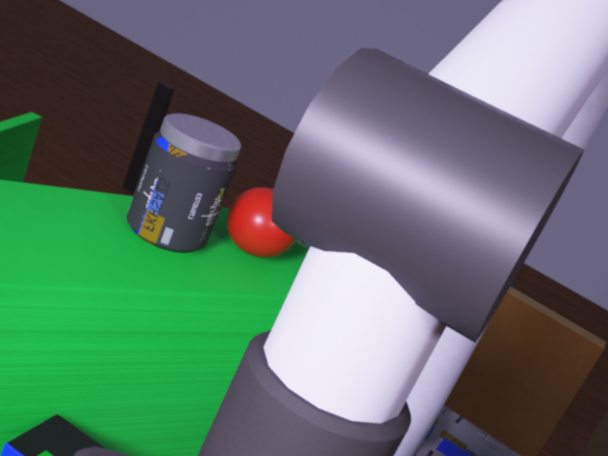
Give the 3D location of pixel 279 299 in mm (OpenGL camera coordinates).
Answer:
(-23, -67, -761)

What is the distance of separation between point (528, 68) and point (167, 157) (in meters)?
0.48

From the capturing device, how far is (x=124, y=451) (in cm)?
76.0

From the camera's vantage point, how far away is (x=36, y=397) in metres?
0.67

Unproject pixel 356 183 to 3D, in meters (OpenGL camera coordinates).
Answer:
(0.015, 0.013, -0.229)

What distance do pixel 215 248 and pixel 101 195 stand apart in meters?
0.12

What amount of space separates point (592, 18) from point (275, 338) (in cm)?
17.0

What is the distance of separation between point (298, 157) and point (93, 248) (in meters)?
0.50

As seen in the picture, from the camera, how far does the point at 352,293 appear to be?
0.796 feet

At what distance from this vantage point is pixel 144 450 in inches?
30.44

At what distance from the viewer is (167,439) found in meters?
0.78

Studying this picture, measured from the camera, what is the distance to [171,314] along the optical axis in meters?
0.70

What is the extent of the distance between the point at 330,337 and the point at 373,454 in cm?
4.2

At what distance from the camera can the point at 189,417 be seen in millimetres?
782

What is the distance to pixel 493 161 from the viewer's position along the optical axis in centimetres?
22.2

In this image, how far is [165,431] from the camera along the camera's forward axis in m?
0.77

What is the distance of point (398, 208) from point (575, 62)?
0.11m

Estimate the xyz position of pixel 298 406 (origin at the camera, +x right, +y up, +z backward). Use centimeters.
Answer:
(-0.2, -5.5, -25.1)
